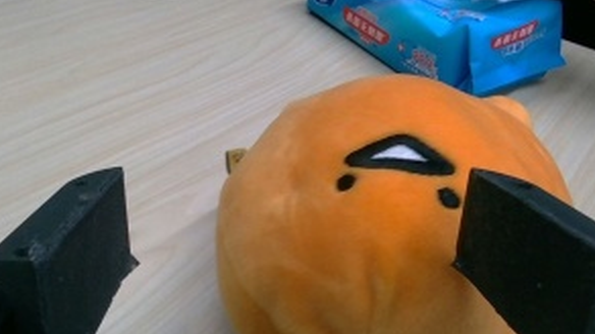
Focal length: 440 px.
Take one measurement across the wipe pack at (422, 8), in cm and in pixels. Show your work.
True size ≈ 21.2 cm
Endpoints: (307, 5), (560, 12)
Size in the image = √((560 − 307)² + (12 − 5)²) = 253 px
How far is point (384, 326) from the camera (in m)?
0.108
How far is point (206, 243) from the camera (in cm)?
22.6
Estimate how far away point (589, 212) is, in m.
0.261
